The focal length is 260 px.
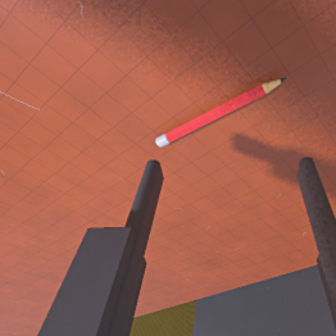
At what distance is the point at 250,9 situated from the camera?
131 millimetres

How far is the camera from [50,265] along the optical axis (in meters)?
0.443

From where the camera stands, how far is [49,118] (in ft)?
0.745

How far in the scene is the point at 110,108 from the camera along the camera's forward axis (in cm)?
20.7

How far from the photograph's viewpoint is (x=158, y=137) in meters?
0.213

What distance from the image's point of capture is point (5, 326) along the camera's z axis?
720 millimetres

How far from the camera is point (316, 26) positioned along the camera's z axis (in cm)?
12.7

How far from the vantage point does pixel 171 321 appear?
1814mm

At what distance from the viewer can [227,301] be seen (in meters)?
2.419
